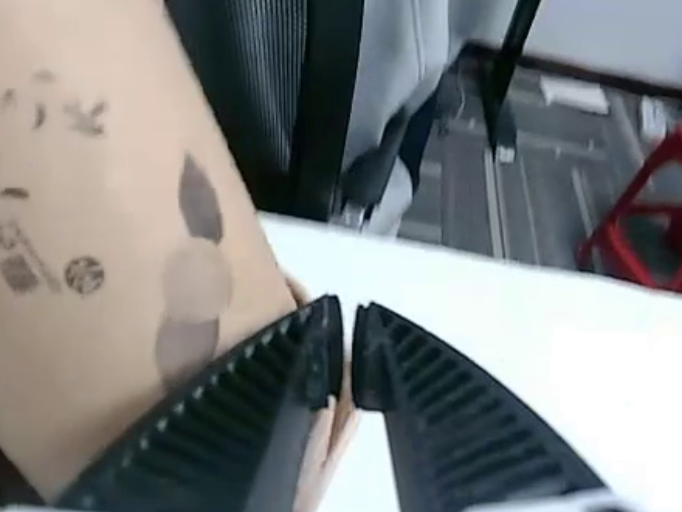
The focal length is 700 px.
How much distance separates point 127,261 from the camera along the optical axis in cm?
11.8

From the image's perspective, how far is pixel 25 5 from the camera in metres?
0.109

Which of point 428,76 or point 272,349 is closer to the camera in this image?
point 272,349

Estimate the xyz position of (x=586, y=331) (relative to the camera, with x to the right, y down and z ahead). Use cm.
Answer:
(14.1, 4.3, 39.7)

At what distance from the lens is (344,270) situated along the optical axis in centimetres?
40.4

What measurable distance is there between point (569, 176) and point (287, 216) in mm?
1165

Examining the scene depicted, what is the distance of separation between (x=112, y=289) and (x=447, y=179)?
143.2 cm

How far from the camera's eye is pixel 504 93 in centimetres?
172.0

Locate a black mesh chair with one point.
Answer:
(270, 44)

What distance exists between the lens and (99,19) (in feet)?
0.382

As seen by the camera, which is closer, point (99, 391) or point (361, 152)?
point (99, 391)

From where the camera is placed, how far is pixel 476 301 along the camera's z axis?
40.1 cm

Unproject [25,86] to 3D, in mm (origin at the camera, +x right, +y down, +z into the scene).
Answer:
(-48, -26, 110)

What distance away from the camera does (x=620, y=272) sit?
4.257 ft

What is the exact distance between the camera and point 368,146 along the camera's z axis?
2.151 ft

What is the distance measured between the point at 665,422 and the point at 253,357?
31.3 centimetres

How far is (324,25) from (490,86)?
1.452 meters

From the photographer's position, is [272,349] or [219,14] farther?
[219,14]
